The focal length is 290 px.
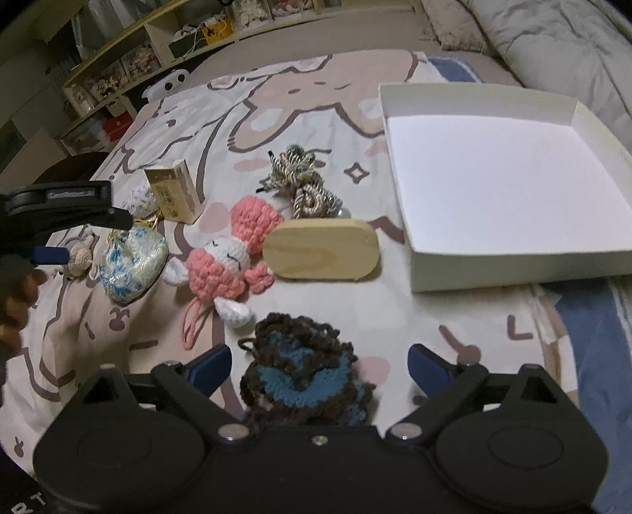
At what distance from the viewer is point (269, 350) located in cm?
16.3

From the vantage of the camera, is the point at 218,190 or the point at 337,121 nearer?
the point at 218,190

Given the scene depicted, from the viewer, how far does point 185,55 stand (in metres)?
0.910

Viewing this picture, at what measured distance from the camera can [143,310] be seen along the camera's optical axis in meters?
0.255

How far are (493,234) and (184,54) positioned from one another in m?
1.384

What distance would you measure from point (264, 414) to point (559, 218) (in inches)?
11.83

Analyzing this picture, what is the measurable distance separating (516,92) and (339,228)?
331 mm

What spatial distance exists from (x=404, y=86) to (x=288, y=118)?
180mm

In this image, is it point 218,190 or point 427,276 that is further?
point 218,190

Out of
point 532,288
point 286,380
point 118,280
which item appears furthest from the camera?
point 118,280

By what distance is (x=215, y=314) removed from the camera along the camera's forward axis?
240 millimetres

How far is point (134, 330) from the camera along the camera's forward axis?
24.4 cm

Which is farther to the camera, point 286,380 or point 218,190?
point 218,190

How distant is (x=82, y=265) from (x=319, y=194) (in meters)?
0.324

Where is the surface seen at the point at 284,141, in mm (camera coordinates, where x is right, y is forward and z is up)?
(-52, 365, 178)

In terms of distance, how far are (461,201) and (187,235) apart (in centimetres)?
28.6

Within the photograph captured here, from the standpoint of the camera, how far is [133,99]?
1055mm

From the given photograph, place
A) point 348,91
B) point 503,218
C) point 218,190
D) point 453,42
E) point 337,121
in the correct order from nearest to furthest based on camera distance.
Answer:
point 503,218 → point 218,190 → point 337,121 → point 348,91 → point 453,42

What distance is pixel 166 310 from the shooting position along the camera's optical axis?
25.1 centimetres

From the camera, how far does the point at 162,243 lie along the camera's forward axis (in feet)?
0.930

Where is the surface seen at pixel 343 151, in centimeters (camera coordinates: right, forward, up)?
(2.3, 33.0, 14.7)

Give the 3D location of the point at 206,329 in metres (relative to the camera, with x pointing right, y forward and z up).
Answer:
(-0.099, 0.233, -0.046)

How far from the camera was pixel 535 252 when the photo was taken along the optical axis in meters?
0.152
